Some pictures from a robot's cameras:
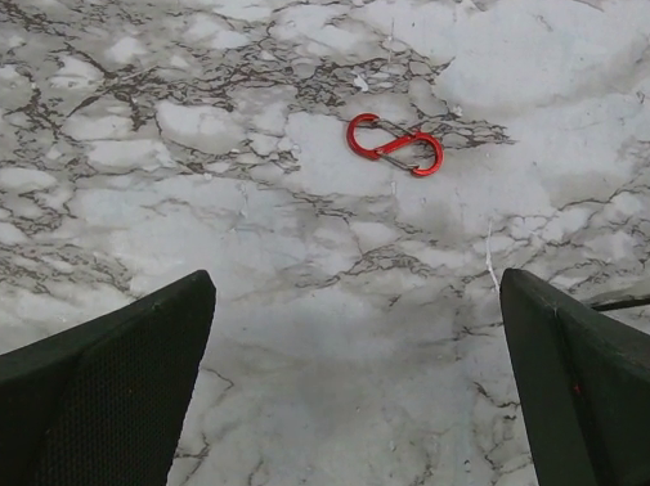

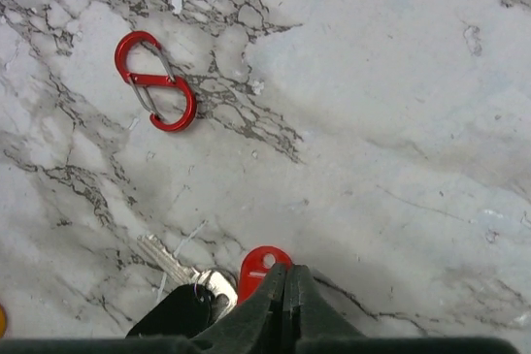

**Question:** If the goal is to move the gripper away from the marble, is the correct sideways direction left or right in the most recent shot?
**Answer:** left

